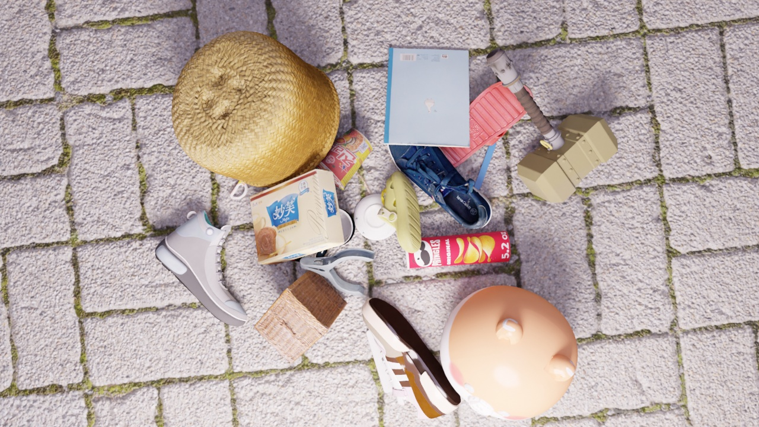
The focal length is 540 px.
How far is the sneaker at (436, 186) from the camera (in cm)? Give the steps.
Edges: (397, 145), (484, 226)
Real size parallel to the image plane ~ 25.2 cm
Size in pixels = sqrt((484 - 397)**2 + (226 - 145)**2) = 119 px
Distance from the camera = focal length * real size / size in pixels = 540 * 25.2 / 119 = 114.4 cm
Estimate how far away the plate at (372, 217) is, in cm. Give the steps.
Edges: (365, 196), (384, 239)
Real size parallel to the image plane ~ 10.5 cm
Size in pixels = sqrt((384 - 365)**2 + (239 - 196)**2) = 47 px
Distance from the camera = focal length * real size / size in pixels = 540 * 10.5 / 47 = 120.6 cm
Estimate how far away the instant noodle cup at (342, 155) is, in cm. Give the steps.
Edges: (367, 139), (335, 183)
Real size parallel to the image plane ~ 11.9 cm
Size in pixels = sqrt((367 - 335)**2 + (183 - 139)**2) = 54 px
Distance from the camera = focal length * real size / size in pixels = 540 * 11.9 / 54 = 119.0 cm
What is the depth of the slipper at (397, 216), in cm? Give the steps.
Edges: (399, 171), (406, 252)
Real size parallel to the image plane ~ 17.4 cm
Size in pixels = sqrt((406 - 399)**2 + (252 - 171)**2) = 81 px
Distance from the camera = focal length * real size / size in pixels = 540 * 17.4 / 81 = 116.0 cm
